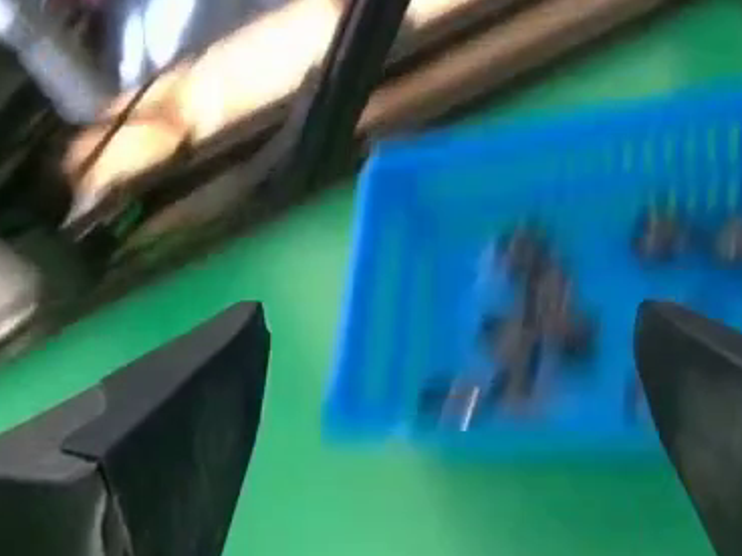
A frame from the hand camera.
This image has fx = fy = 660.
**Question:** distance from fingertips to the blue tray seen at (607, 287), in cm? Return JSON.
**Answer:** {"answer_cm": 13.2}

